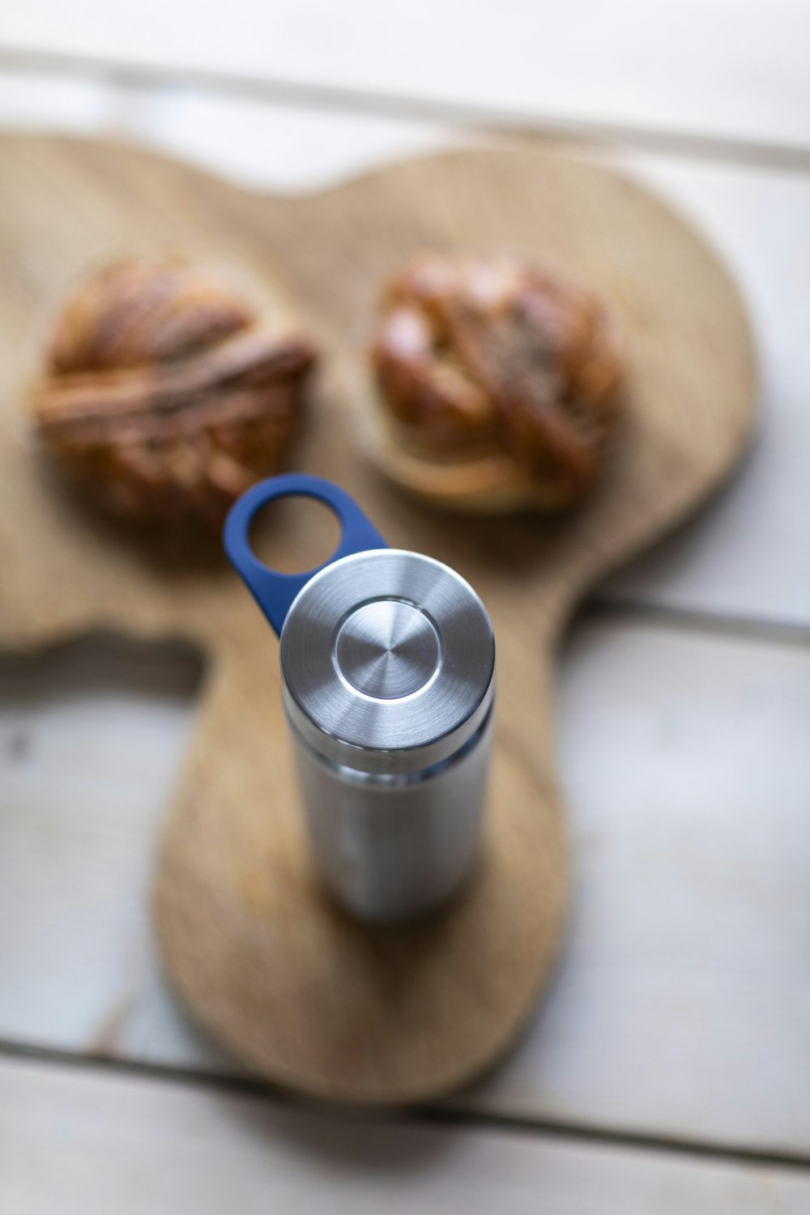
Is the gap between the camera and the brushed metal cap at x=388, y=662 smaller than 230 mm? no
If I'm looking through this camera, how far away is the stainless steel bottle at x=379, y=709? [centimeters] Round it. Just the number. 51
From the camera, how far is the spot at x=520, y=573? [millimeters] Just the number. 720
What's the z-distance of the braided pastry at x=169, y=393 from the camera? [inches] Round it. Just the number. 28
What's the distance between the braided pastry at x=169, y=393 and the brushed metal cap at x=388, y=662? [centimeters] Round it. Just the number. 23
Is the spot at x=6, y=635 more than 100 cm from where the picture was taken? no
